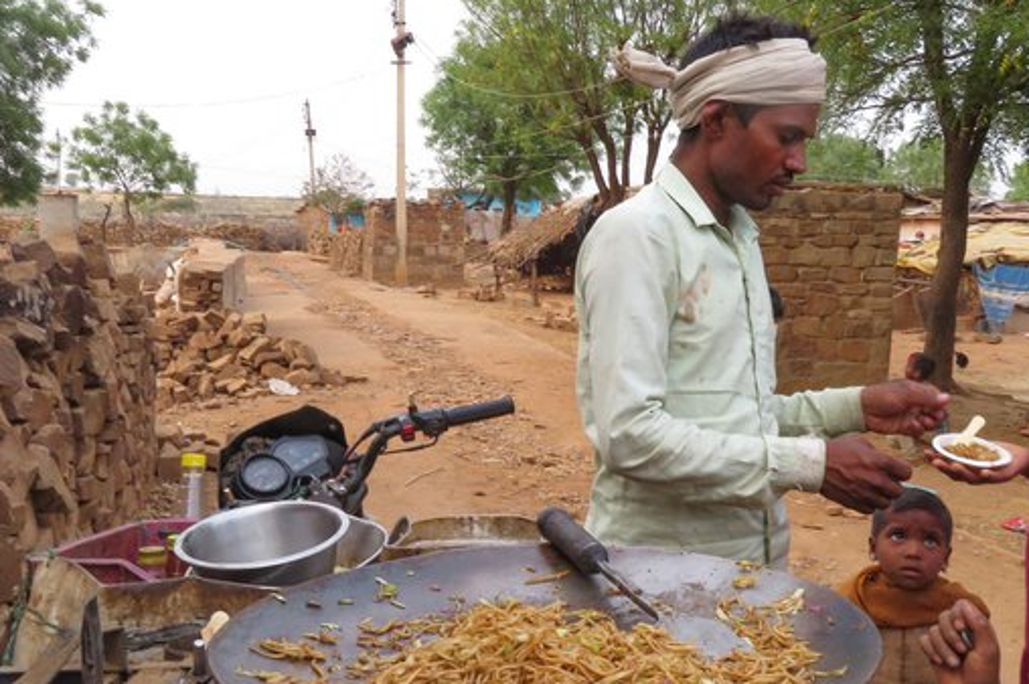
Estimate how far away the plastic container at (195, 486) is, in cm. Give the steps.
Endpoints: (193, 451), (193, 521)
Physical size ≈ 26.9 cm
Apparent size = 521 − 451 = 70 px
Focal length ≈ 1070 px
Depth = focal length × physical size ÷ apparent size = 1070 × 26.9 ÷ 70 = 411.2 cm
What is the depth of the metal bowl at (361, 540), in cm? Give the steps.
Endpoints: (352, 516), (352, 569)
Physical size ≈ 17.1 cm
Apparent size = 569 − 516 = 53 px
Depth = focal length × physical size ÷ apparent size = 1070 × 17.1 ÷ 53 = 345.2 cm
